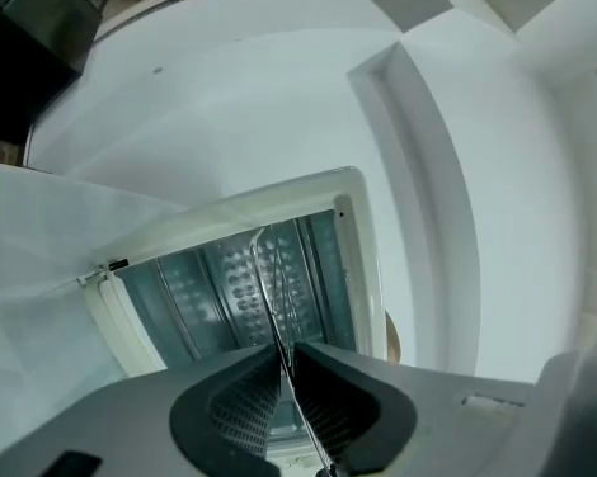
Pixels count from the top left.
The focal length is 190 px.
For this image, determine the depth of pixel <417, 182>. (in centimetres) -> Approx. 57.8 centimetres.
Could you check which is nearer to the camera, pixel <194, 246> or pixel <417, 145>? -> Pixel <194, 246>.
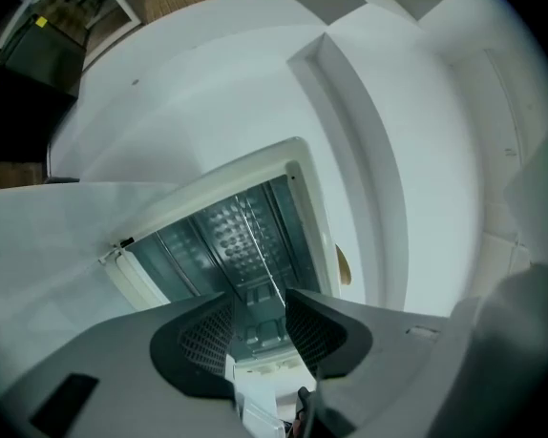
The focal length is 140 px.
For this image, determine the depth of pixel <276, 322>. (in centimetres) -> Approx. 29.8 centimetres.
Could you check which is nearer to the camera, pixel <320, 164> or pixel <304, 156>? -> Pixel <304, 156>.
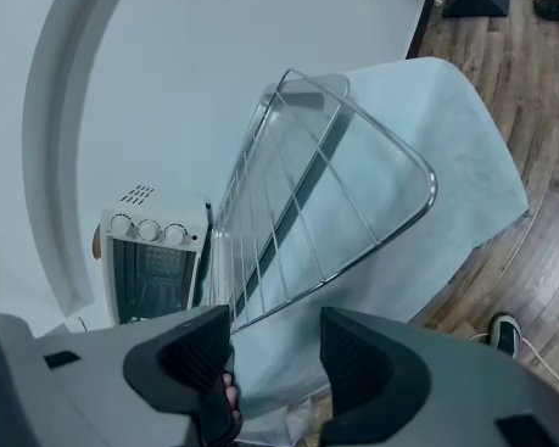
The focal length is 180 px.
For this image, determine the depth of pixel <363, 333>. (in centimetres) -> Approx. 6.3 centimetres.
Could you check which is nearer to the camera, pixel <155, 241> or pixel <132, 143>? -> Pixel <155, 241>.
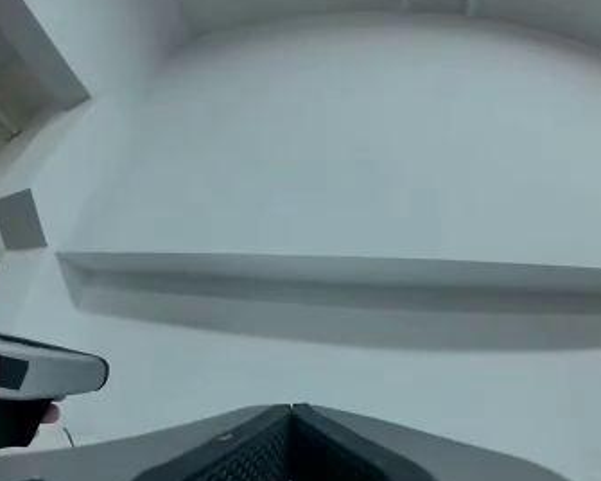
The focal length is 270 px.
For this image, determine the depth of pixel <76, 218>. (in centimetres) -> Approx. 88.1 centimetres.
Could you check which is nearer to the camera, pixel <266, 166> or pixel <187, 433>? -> Pixel <187, 433>.
